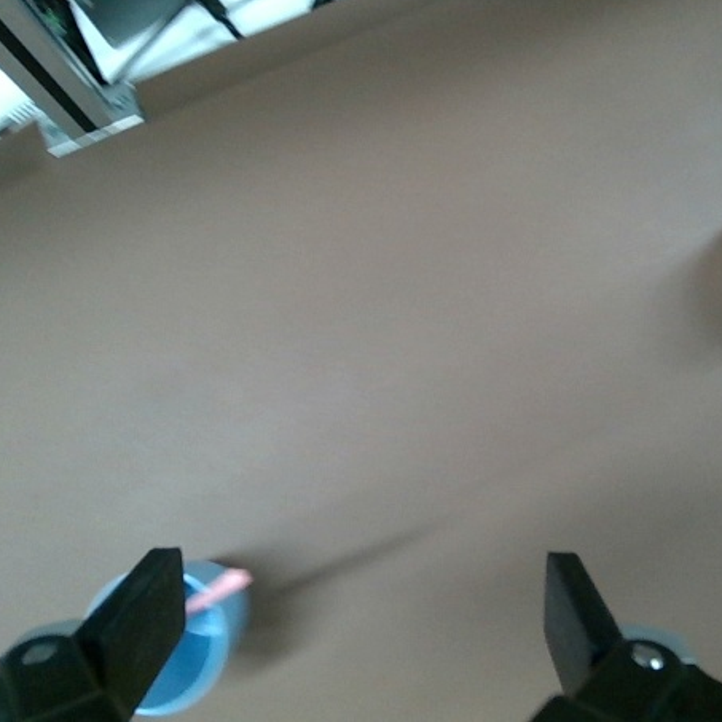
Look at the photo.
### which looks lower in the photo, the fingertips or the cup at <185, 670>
the cup at <185, 670>

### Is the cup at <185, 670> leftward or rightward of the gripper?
left

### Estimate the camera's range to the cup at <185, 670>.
38.4 centimeters

